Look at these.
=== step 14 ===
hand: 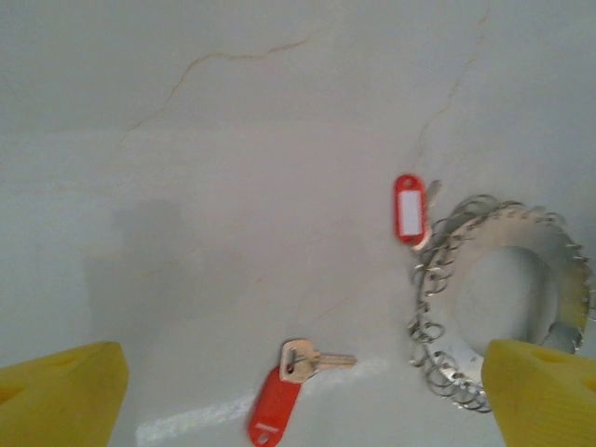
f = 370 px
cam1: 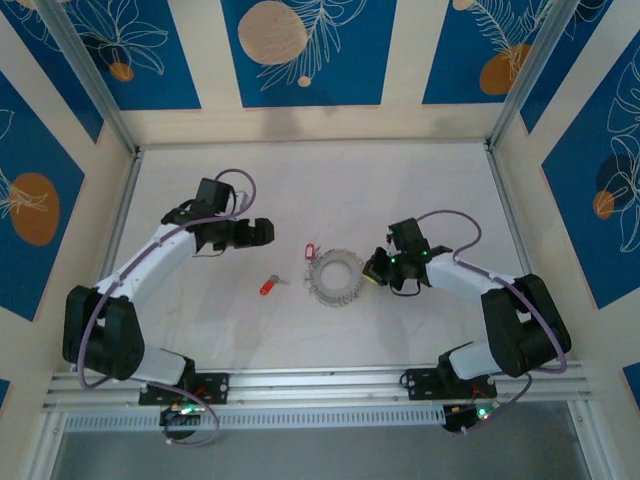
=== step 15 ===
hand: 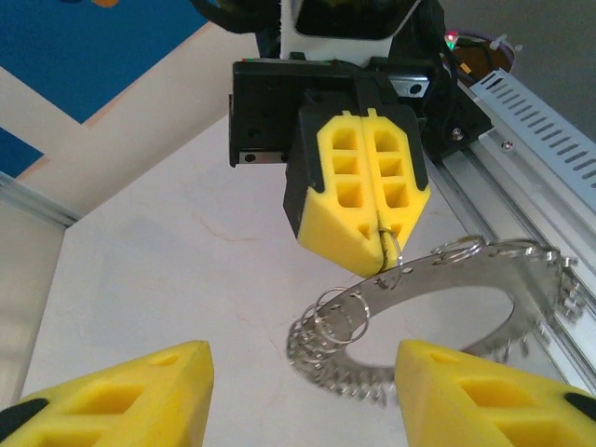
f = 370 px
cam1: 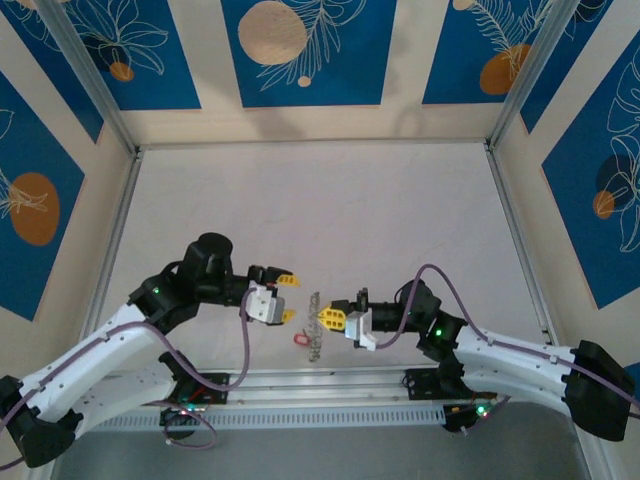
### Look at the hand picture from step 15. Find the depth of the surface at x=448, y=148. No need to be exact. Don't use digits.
thirty-eight centimetres

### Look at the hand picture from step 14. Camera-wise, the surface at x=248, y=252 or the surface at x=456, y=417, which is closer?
the surface at x=248, y=252

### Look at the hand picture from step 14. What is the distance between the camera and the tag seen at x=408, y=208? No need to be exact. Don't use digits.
twenty-five centimetres

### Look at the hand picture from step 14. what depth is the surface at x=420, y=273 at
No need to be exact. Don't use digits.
twenty-six centimetres

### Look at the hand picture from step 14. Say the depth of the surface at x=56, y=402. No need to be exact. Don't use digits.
seven centimetres

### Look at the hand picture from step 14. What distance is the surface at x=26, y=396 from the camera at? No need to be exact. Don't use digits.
seven centimetres

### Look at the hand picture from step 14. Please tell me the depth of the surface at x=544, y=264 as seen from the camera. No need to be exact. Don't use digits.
thirty centimetres

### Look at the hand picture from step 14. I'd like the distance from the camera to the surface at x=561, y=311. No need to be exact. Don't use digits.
thirty centimetres

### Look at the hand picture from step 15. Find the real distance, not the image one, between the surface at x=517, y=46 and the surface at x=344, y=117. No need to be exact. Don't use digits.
thirty-eight centimetres

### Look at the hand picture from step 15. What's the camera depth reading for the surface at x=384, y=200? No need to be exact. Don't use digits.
fourteen centimetres

